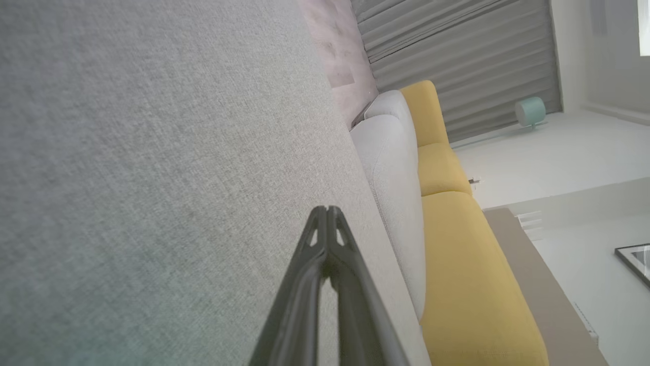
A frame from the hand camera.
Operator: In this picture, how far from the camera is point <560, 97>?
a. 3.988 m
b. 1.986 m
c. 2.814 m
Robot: c.
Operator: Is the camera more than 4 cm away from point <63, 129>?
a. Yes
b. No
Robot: a.
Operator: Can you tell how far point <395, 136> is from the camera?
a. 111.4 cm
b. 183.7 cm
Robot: a.
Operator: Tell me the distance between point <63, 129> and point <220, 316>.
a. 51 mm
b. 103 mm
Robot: b.
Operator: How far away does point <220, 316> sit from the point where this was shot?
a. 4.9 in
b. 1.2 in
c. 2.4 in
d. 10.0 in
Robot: a.
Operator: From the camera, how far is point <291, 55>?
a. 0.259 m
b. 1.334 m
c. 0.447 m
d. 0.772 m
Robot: a.
